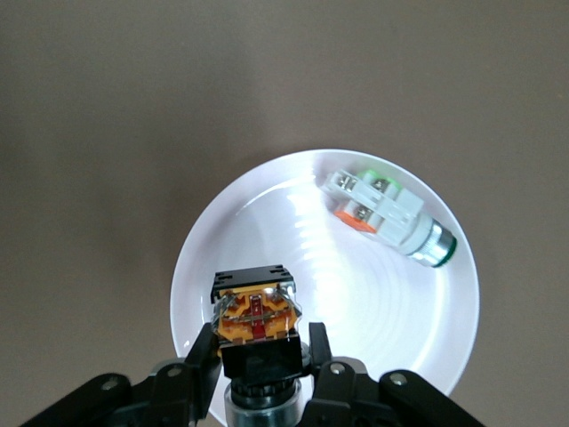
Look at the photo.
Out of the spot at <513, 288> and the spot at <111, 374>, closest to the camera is the spot at <111, 374>.
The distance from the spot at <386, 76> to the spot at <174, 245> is 17.0 cm.
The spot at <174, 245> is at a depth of 20.9 cm.
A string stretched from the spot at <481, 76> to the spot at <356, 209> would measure 13.2 cm.
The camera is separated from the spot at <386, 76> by 21.9 cm.
